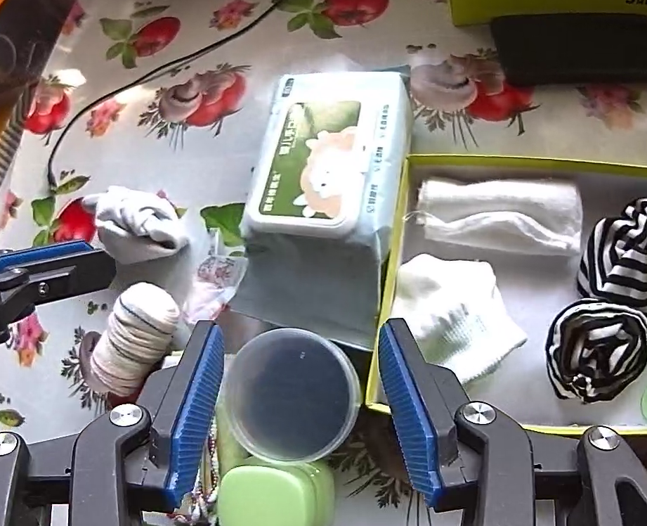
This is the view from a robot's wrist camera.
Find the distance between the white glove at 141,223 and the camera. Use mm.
290 millimeters.

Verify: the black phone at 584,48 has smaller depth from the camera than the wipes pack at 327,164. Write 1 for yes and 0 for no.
0

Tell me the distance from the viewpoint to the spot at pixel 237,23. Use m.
About 0.405 meters.

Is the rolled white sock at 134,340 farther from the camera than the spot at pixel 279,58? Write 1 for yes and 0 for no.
0

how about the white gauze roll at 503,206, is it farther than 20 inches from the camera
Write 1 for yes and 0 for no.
0

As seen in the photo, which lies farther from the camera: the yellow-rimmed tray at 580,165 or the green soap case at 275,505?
My answer is the yellow-rimmed tray.

